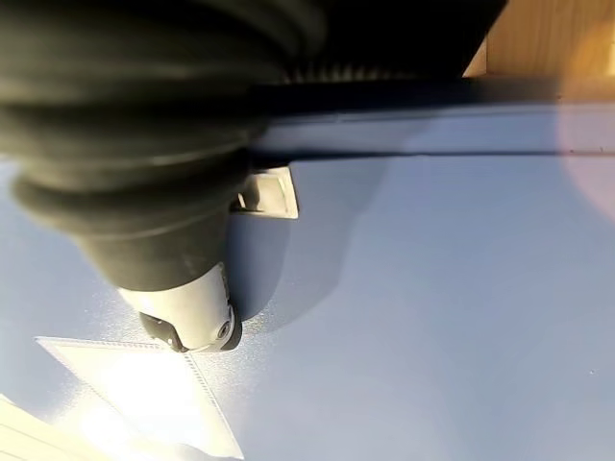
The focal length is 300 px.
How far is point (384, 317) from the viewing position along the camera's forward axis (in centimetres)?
9.2

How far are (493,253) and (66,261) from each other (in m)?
0.126

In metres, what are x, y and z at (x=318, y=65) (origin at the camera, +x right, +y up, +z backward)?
(0.006, 0.042, -0.071)

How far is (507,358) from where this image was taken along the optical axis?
92 millimetres

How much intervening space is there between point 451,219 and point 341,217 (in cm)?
2.5

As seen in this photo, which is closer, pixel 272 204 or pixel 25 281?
pixel 272 204

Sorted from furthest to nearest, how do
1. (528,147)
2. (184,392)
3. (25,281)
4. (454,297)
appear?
(184,392) > (25,281) > (454,297) > (528,147)

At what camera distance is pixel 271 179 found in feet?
0.232

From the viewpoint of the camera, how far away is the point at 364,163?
0.067 meters

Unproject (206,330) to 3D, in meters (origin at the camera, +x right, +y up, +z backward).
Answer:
(-0.026, -0.025, -0.089)

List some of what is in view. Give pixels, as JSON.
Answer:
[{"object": "blue cover", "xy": [413, 316]}]

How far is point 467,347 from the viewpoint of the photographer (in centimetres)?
9.2

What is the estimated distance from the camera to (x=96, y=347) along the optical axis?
12.7 centimetres

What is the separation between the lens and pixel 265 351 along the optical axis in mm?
115

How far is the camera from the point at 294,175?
2.75 inches

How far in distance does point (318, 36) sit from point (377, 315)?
7.4 cm

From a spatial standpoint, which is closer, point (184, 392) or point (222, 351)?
point (222, 351)

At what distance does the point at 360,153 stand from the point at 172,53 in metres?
0.040
